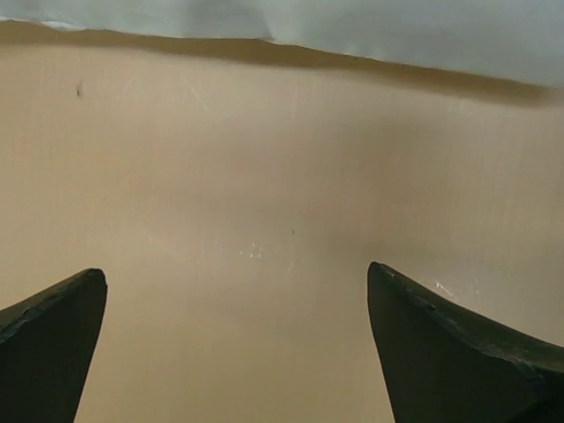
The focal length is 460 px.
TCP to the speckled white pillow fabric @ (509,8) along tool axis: 7.4 centimeters
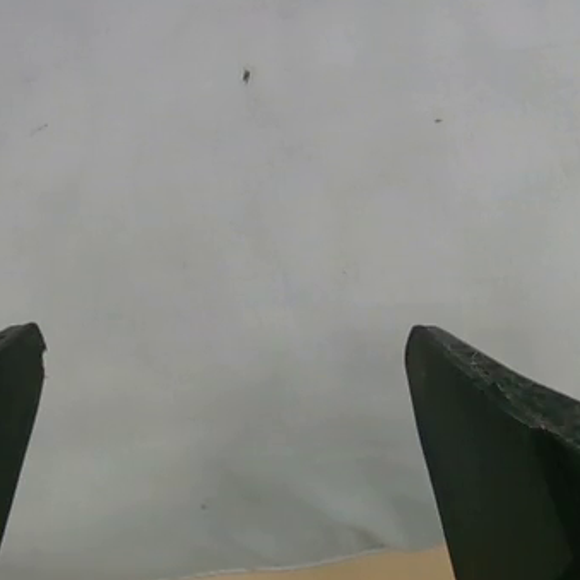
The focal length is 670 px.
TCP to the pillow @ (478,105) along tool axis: 12.6 centimeters
